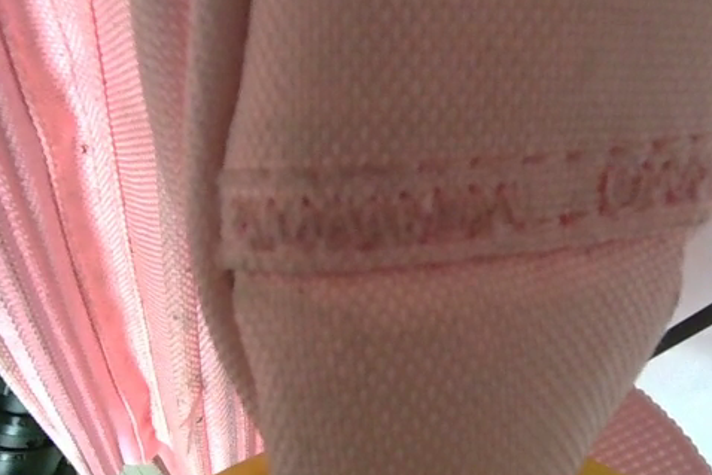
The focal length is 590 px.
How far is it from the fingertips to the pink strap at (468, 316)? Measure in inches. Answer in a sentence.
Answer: The distance from the fingertips to the pink strap at (468, 316) is 1.9 in.
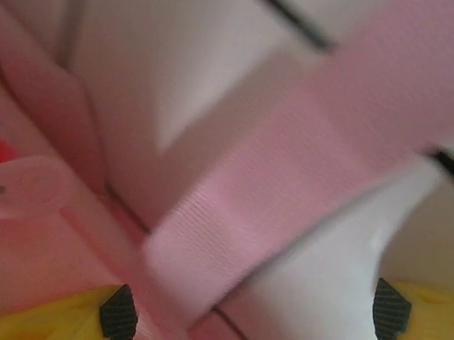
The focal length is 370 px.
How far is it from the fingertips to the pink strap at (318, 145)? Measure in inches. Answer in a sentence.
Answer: The distance from the fingertips to the pink strap at (318, 145) is 1.7 in.
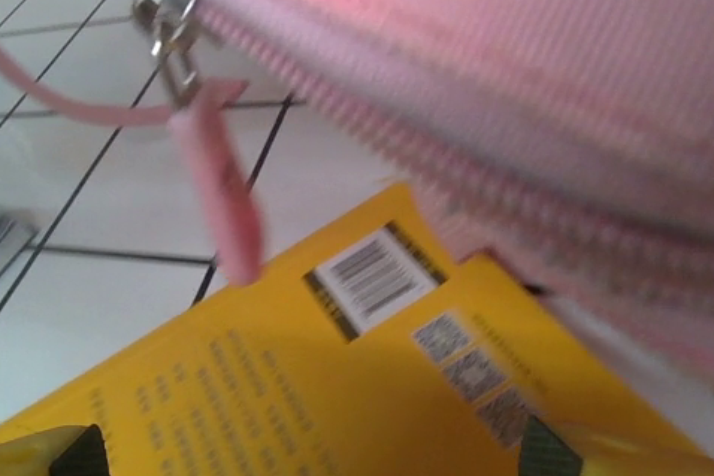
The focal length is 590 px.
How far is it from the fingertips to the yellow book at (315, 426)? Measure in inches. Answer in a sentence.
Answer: The distance from the fingertips to the yellow book at (315, 426) is 3.2 in.
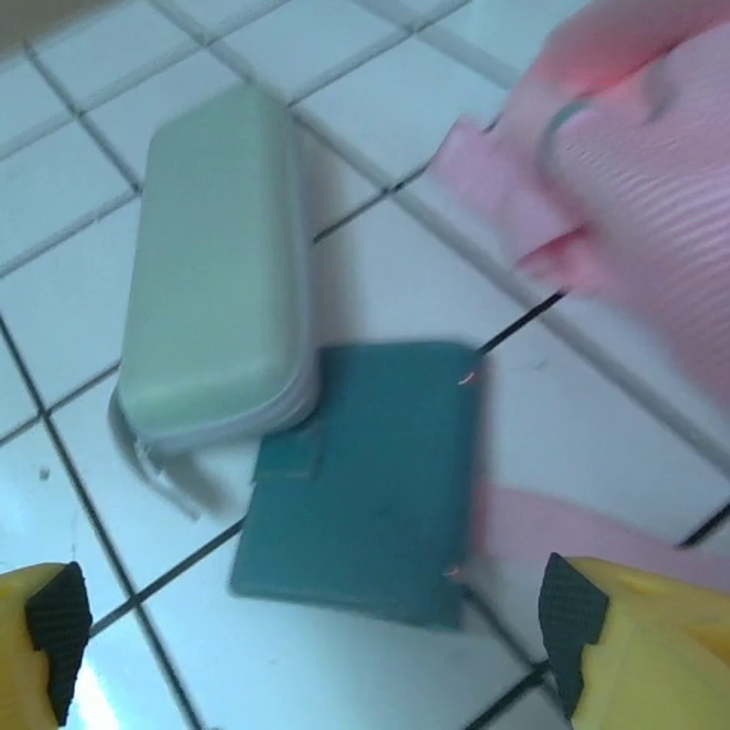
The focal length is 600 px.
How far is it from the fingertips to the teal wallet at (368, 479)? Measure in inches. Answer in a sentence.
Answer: The distance from the fingertips to the teal wallet at (368, 479) is 4.8 in.
